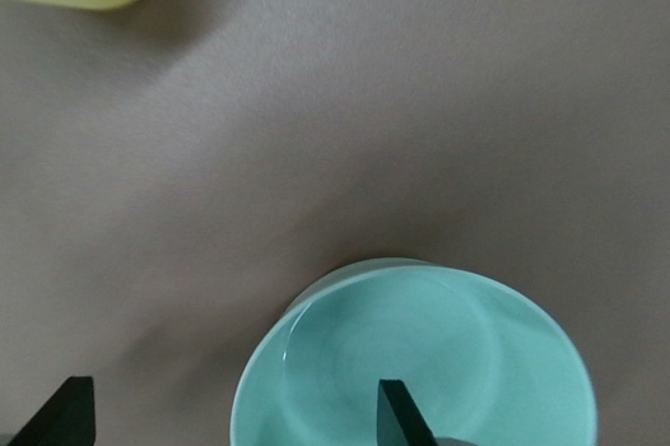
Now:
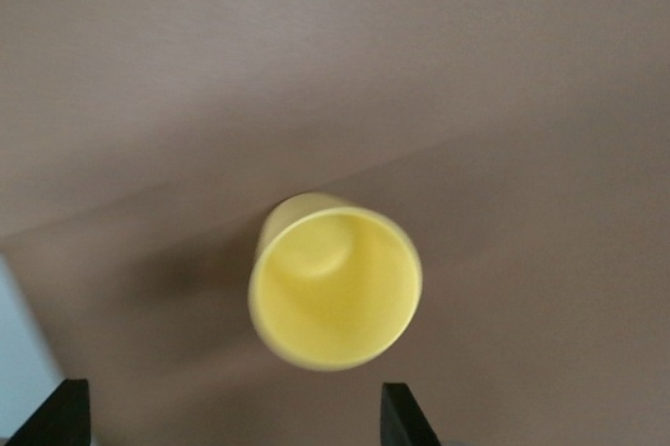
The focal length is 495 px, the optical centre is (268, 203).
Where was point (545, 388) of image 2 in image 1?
[645, 123]
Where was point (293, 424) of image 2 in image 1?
[207, 288]
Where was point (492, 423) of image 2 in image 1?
[559, 216]
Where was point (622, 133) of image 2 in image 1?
out of view
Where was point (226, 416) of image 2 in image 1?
[97, 294]
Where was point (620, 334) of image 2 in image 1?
out of view
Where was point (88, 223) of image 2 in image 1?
out of view
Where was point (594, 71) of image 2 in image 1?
out of view
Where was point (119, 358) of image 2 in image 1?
out of view
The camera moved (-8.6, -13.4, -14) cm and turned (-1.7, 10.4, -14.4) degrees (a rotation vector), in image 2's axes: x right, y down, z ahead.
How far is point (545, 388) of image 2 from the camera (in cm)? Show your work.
Same point in image 1: (645, 123)
Lens distortion: small
With the camera's turn undone = (645, 123) rotated by (1.7, -10.4, 14.4) degrees = (529, 193)
Parallax in y = 193 - 388 = -195 px
Pixels from centre = 193 - 203 = -10 px
Depth = (focal length * move down - pixels from centre * move ahead) / parallax = (495 * (-13.4) - (-10) * (-14)) / (-195) = (-6633 - 140) / (-195) = -6773 / (-195) = 34.7 cm
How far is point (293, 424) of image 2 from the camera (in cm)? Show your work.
Same point in image 1: (207, 288)
Lens distortion: small
With the camera's turn undone = (207, 288) rotated by (1.7, -10.4, 14.4) degrees = (96, 246)
Parallax in x = 96 - 293 = -197 px
Pixels from centre = 96 - 268 = -172 px
Depth = (focal length * move right - pixels from centre * move ahead) / parallax = (495 * (-8.6) - (-172) * (-14)) / (-197) = (-4257 - 2408) / (-197) = -6665 / (-197) = 33.8 cm
